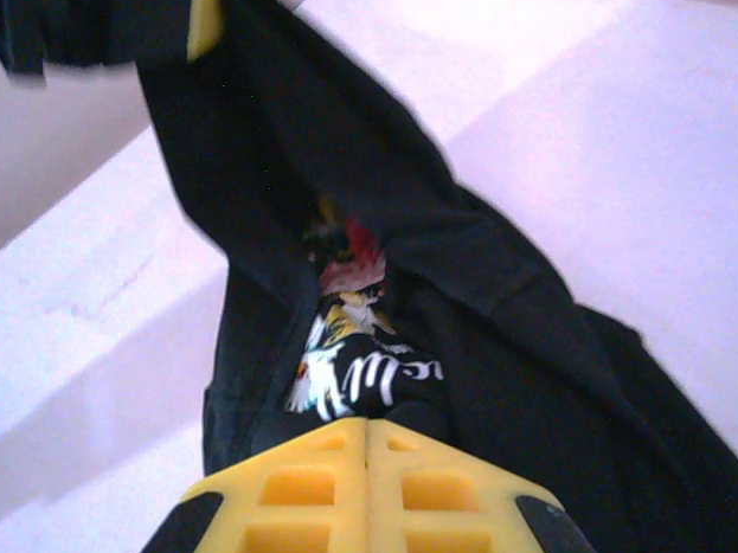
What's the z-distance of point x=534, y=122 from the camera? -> The camera is 36.7 centimetres from point x=534, y=122.
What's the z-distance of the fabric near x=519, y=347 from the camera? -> The camera is 21.4 centimetres from the fabric near x=519, y=347.
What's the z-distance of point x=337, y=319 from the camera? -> The camera is 24.1 centimetres from point x=337, y=319.
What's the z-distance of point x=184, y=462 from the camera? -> The camera is 31.6 centimetres from point x=184, y=462.
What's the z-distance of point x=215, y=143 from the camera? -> The camera is 23.8 centimetres from point x=215, y=143.
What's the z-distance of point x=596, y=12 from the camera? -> The camera is 40.5 centimetres from point x=596, y=12.
